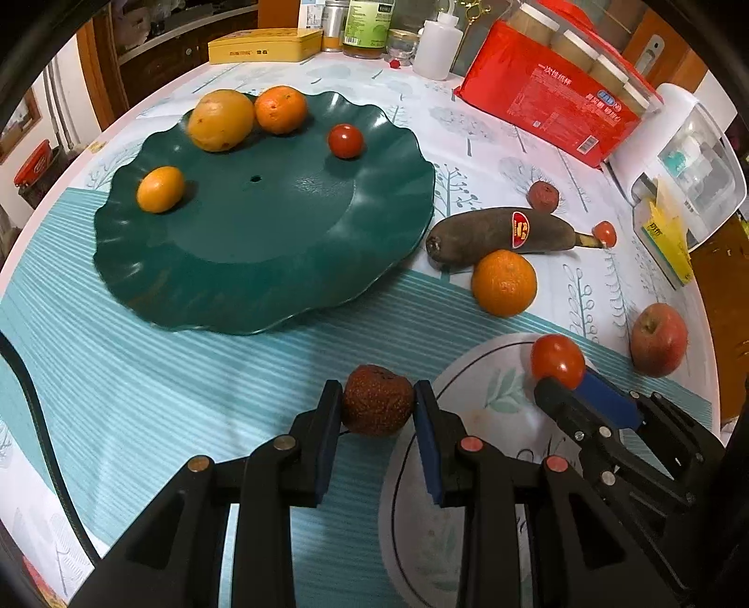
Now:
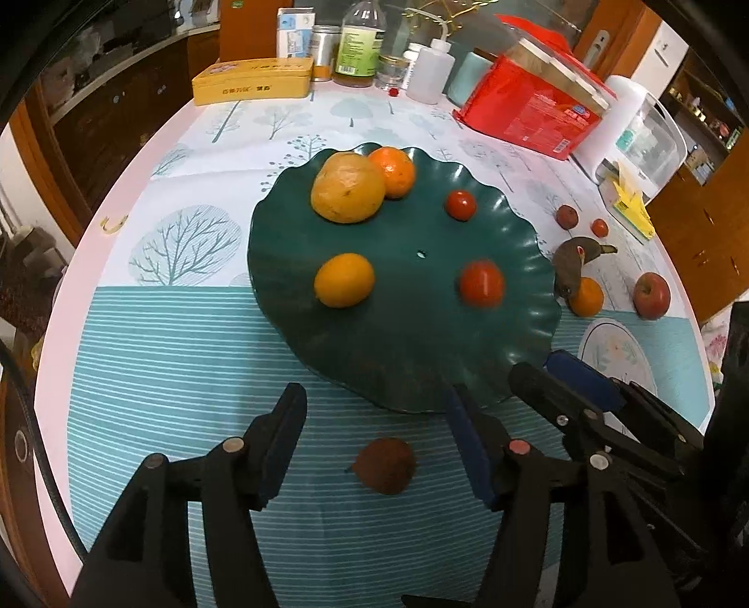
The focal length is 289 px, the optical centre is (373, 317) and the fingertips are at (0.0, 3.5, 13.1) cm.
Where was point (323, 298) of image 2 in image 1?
[139, 202]
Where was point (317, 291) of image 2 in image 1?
[137, 196]
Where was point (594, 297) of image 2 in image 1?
[516, 283]
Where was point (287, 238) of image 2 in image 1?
[157, 158]
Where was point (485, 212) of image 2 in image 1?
[384, 154]
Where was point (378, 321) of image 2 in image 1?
[174, 231]
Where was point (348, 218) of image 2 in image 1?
[206, 145]
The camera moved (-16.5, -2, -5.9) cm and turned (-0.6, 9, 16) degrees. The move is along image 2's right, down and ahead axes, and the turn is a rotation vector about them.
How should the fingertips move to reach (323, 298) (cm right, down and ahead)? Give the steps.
Match in image 1: (139, 202)
Lens distortion: too large to triangulate
Depth ≈ 16.5 cm
Right of the camera = (x - centre x) × depth / focal length = (323 - 373) × 16.5 / 289 = -2.9 cm
Down from the camera = (y - centre y) × depth / focal length = (298 - 317) × 16.5 / 289 = -1.1 cm
From the fingertips = (right, down, depth) - fingertips = (-2.9, -1.1, 16.5) - (0.0, 3.5, 13.1) = (-2.9, -4.6, 3.4) cm
Between the fingers? no
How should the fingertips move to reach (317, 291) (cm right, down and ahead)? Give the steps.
Match in image 1: (137, 196)
Lens distortion: too large to triangulate
Depth ≈ 16.5 cm
Right of the camera = (x - centre x) × depth / focal length = (317 - 373) × 16.5 / 289 = -3.2 cm
Down from the camera = (y - centre y) × depth / focal length = (291 - 317) × 16.5 / 289 = -1.5 cm
From the fingertips = (right, down, depth) - fingertips = (-3.2, -1.5, 16.5) - (0.0, 3.5, 13.1) = (-3.2, -5.0, 3.4) cm
Between the fingers? no
